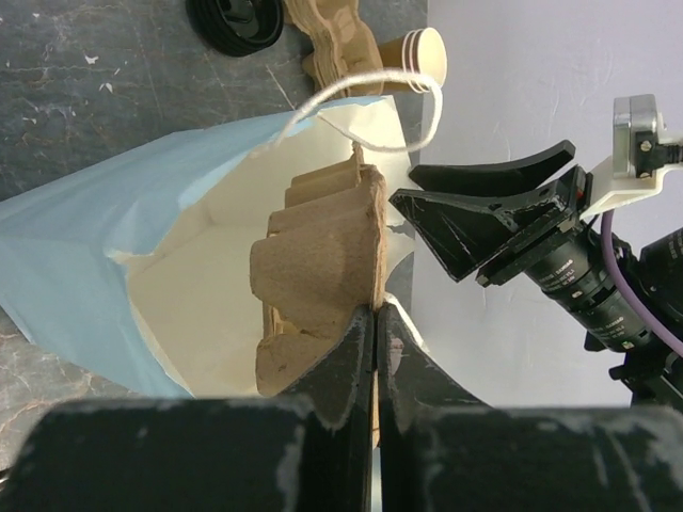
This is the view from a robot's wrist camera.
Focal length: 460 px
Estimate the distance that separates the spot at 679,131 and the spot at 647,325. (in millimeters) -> About 132 mm apart.
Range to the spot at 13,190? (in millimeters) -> 389 mm from the camera.
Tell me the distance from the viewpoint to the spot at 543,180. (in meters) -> Roughly 0.322 m.
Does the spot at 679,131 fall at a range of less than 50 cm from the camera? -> yes
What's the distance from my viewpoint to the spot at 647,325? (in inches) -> Roughly 11.8 in.
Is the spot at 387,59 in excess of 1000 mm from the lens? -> no
